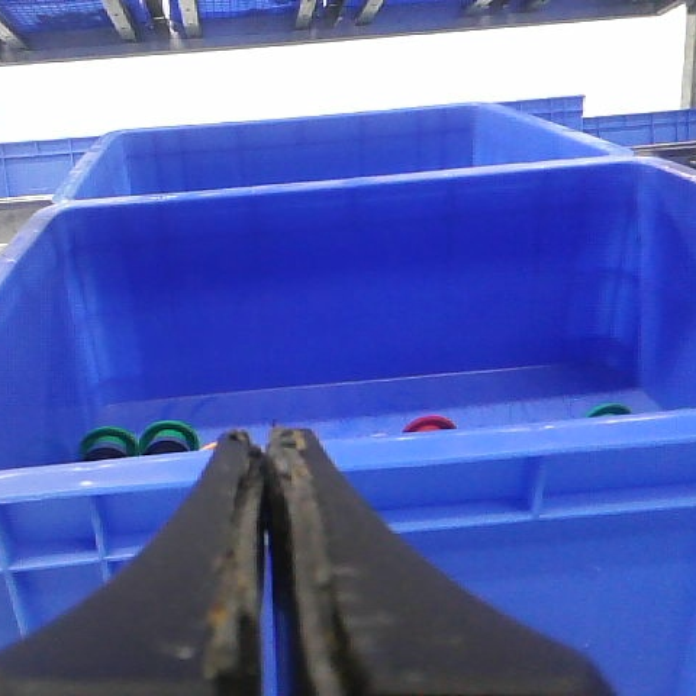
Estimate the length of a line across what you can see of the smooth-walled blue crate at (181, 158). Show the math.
True size: about 42.9 cm
Edges: (76, 167), (569, 129)
Size in the image = sqrt((569 - 76)^2 + (167 - 129)^2) = 494 px
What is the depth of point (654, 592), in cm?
24.5
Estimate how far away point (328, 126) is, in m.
0.768
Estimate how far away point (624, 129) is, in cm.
159.6
